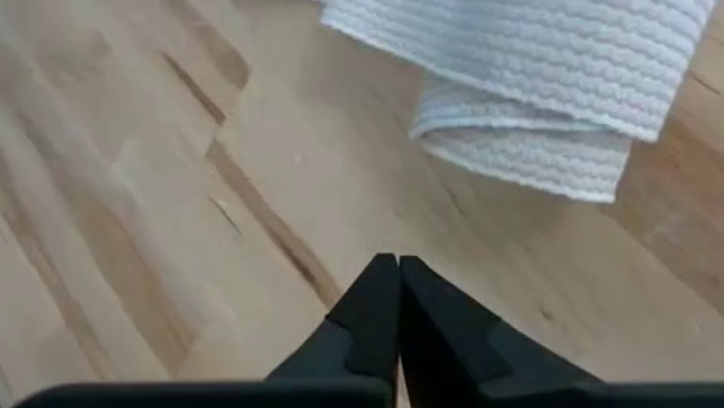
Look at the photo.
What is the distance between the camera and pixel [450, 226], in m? 0.157
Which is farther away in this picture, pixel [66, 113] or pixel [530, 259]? pixel [66, 113]
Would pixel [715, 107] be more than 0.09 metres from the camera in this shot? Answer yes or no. Yes
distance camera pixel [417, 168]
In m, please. 0.160
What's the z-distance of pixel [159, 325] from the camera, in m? 0.226
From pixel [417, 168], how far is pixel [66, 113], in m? 0.191
